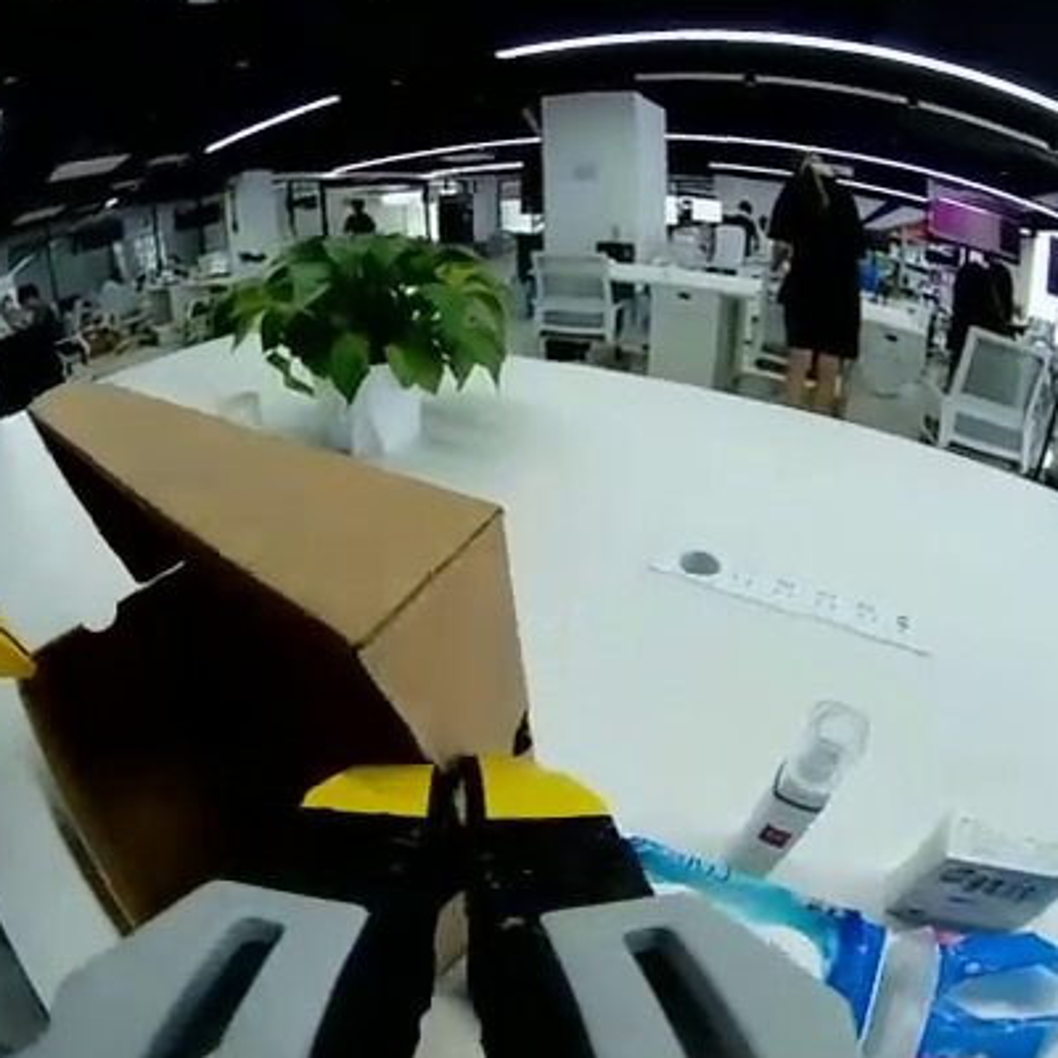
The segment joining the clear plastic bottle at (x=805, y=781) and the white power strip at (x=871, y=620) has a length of 11.8 inches.
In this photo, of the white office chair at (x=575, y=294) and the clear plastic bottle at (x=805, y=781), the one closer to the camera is the clear plastic bottle.
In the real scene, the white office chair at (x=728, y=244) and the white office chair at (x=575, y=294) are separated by 106.9 inches, point to point.
